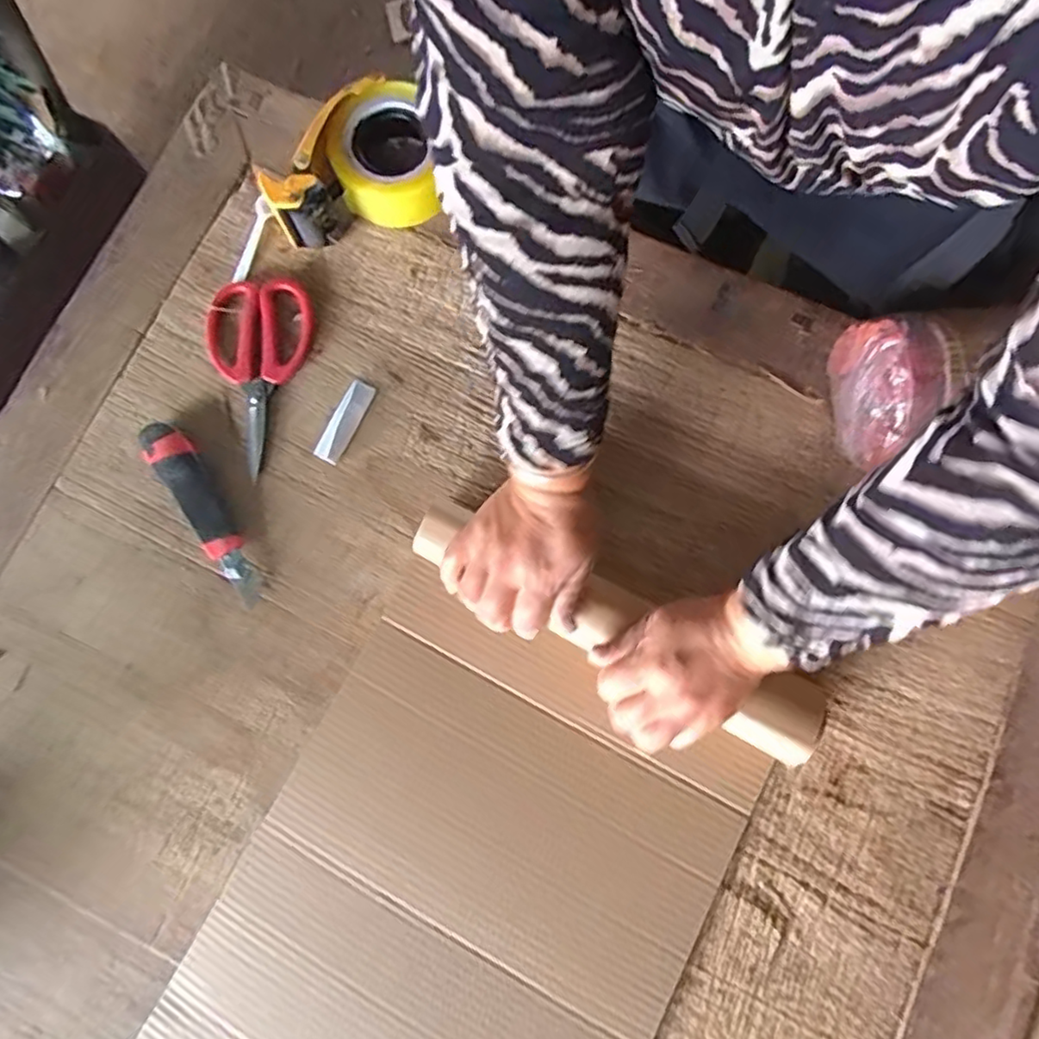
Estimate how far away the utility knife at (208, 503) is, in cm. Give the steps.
Opposite edges: (150, 423), (260, 595)
True span parallel to the image plane: about 17.9 cm
Span in pixels = sqrt((260 - 150)^2 + (595 - 423)^2) = 204 px
Focal length: about 610 px
Distance = focal length * true span / span in pixels = 610 * 17.9 / 204 = 53.5 cm
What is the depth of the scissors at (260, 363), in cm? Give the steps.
Opposite edges: (311, 300), (247, 462)
True span parallel to the image plane: about 16.0 cm
Span in pixels = sqrt((311 - 247)^2 + (462 - 300)^2) = 174 px
Distance = focal length * true span / span in pixels = 610 * 16.0 / 174 = 56.1 cm
